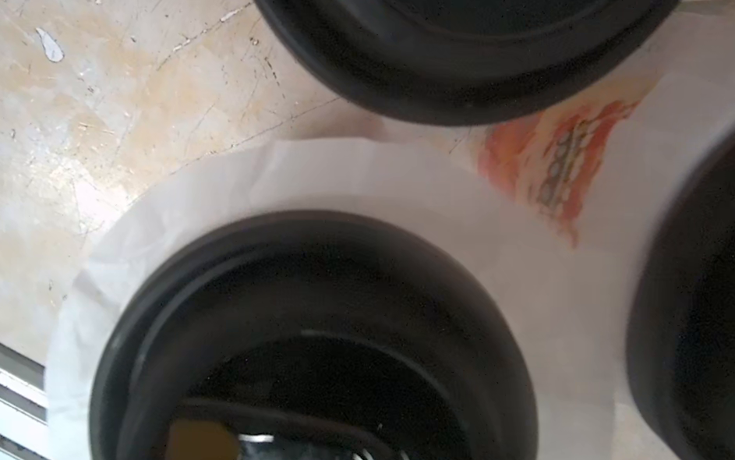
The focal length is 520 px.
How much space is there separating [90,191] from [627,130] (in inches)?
9.74

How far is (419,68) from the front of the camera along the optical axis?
91mm

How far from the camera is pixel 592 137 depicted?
127mm

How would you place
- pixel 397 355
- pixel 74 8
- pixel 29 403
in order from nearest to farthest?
1. pixel 397 355
2. pixel 74 8
3. pixel 29 403

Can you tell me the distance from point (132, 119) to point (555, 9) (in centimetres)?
22.6

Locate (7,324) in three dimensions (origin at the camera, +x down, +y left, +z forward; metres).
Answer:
(0.050, 0.205, 0.275)

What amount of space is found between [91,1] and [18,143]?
3.09 inches

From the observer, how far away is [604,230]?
0.12 meters

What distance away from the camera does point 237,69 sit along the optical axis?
0.25 m

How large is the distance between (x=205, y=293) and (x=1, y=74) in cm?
22.7

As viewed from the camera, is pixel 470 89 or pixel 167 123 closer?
pixel 470 89

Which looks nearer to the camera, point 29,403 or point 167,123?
point 167,123

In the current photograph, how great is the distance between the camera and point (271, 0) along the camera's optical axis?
0.09m

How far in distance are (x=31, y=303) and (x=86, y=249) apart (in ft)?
0.15

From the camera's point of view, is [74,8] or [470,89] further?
[74,8]

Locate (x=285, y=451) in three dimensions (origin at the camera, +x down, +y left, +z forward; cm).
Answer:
(3.8, 1.6, 9.6)

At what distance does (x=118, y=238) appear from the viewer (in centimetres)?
10.6

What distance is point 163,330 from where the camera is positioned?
96 millimetres

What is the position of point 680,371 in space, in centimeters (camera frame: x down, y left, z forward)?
(2.5, -5.9, 10.9)

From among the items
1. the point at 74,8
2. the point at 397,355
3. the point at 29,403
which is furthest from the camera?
the point at 29,403

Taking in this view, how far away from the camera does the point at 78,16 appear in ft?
0.78

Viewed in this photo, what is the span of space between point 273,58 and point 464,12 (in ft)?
0.61

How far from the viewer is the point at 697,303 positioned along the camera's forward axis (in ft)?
0.34
